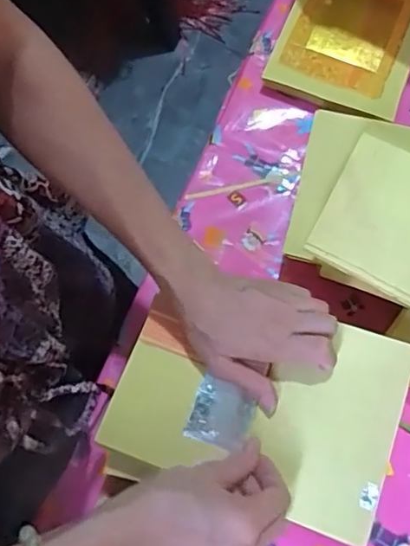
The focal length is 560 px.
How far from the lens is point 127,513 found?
394 mm

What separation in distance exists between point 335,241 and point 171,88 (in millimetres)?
1158

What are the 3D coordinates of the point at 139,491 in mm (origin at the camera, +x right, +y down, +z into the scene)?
(-42, 145, 407)

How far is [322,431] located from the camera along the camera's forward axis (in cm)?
48.0

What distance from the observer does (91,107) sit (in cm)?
39.4

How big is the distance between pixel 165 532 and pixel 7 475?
0.16 meters

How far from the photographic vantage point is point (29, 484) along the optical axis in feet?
1.59

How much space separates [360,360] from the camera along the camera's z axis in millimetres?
484

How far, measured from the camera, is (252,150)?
0.65 m

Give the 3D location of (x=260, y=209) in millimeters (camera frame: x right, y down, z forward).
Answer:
(65, -74, 627)

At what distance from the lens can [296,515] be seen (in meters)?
0.47

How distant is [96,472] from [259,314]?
0.25 metres

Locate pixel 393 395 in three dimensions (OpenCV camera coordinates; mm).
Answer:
(161, 101, 471)

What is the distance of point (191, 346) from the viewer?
493 millimetres

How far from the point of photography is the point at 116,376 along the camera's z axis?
607 mm

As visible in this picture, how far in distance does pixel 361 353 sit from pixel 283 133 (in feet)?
0.94
